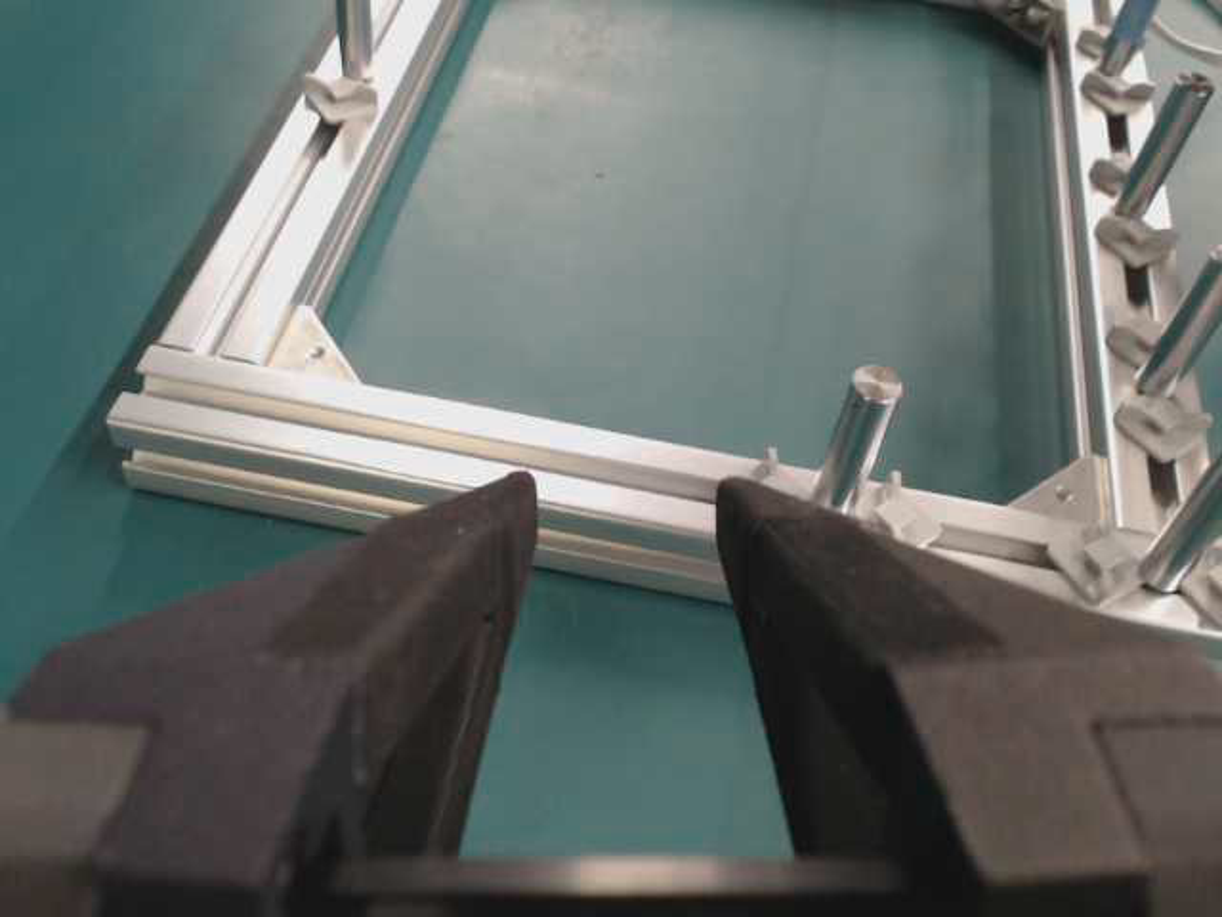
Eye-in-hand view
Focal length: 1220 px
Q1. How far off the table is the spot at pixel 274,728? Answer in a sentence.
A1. Measured up from the table, the spot at pixel 274,728 is at 236 mm.

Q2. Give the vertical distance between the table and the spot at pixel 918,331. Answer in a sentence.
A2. Measured up from the table, the spot at pixel 918,331 is at 0 mm.

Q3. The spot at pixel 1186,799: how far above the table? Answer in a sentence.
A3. The spot at pixel 1186,799 is 242 mm above the table.

